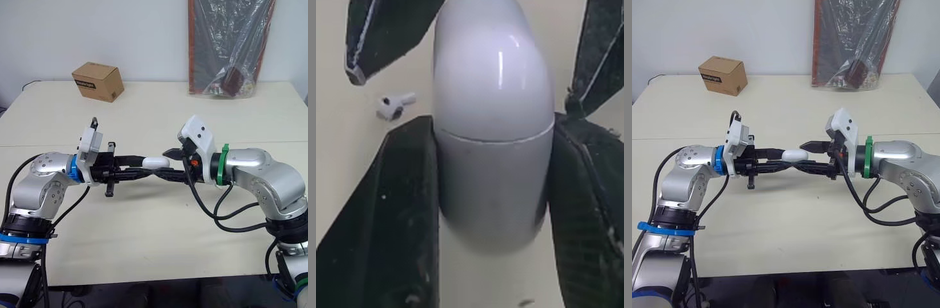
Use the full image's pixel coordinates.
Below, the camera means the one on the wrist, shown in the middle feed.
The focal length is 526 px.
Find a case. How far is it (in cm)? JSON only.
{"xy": [486, 116], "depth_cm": 8.0}
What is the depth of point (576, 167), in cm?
7.6
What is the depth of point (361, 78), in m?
0.115
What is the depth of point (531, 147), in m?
0.081
